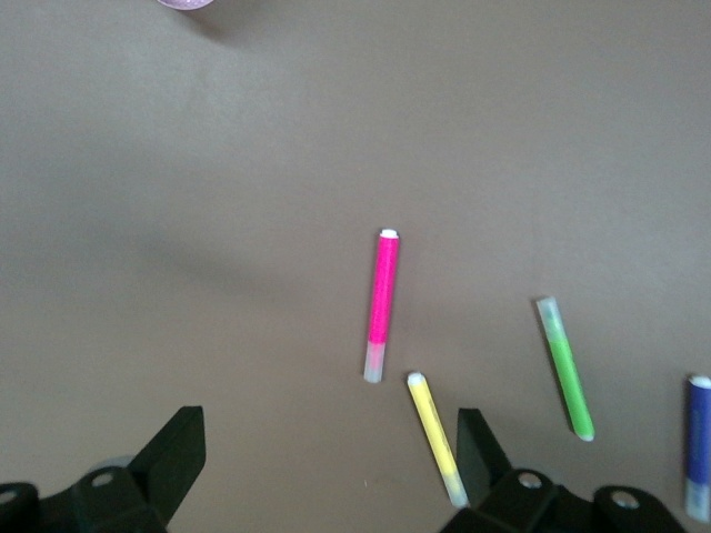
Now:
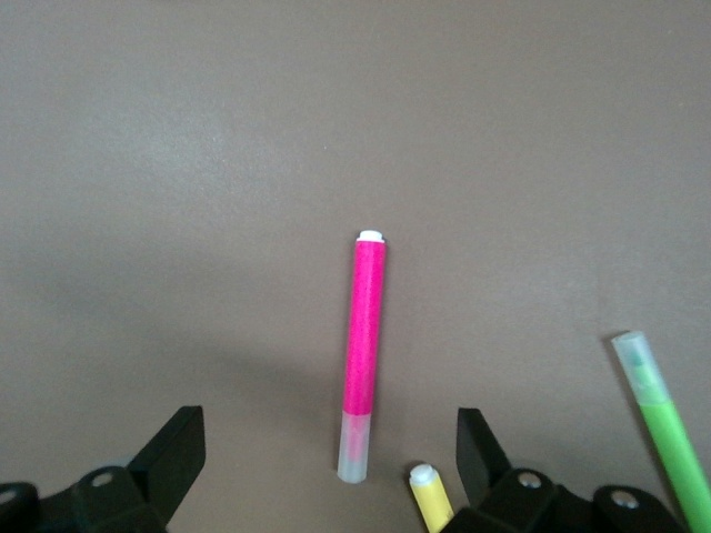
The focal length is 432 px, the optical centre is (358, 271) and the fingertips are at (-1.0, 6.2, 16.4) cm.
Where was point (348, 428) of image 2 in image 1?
[371, 351]
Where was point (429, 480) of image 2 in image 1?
[419, 381]
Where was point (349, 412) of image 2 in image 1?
[371, 341]
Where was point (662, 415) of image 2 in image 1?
[560, 348]
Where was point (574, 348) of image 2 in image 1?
[512, 304]
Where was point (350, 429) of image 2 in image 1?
[372, 351]
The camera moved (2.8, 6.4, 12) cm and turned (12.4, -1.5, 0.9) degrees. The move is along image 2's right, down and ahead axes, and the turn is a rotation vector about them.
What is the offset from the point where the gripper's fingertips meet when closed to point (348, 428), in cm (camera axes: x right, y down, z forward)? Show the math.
Same point in image 1: (371, 351)
Lens distortion: small
Without the rotation = (371, 351) rotated by (-12.4, 1.5, -0.9) degrees = (386, 453)
Parallax in x = 386 - 348 = 38 px
Pixels from centre = 386 - 358 = 28 px
Depth = (focal length × move right - pixels from centre × move ahead) / parallax = (432 × 2.8 - 28 × 12) / 38 = (1209.6 - 336) / 38 = 873.6 / 38 = 23.0 cm
Right of the camera = (x - centre x) × depth / focal length = (348 - 358) × 23.0 / 432 = -0.5 cm
Down from the camera = (y - centre y) × depth / focal length = (428 - 271) × 23.0 / 432 = 8.4 cm
Offset = (right, down, depth) - fingertips = (-0.5, 8.4, 23.0) - (-1.0, 6.2, 16.4) = (0.5, 2.2, 6.6) cm
Between the fingers? no
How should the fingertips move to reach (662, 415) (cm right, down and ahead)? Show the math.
Same point in image 1: (560, 348)
Lens distortion: small
Without the rotation = (560, 348) rotated by (-12.4, 1.5, -0.9) degrees = (590, 448)
Parallax in x = 590 - 662 = -72 px
Pixels from centre = 590 - 358 = 232 px
Depth = (focal length × move right - pixels from centre × move ahead) / parallax = (432 × 2.8 - 232 × 12) / (-72) = (1209.6 - 2784) / (-72) = -1574.4 / (-72) = 21.9 cm
Right of the camera ≈ 15.6 cm
Down from the camera ≈ 7.4 cm
Offset = (right, down, depth) - fingertips = (15.6, 7.4, 21.9) - (-1.0, 6.2, 16.4) = (16.6, 1.2, 5.5) cm
Between the fingers? no
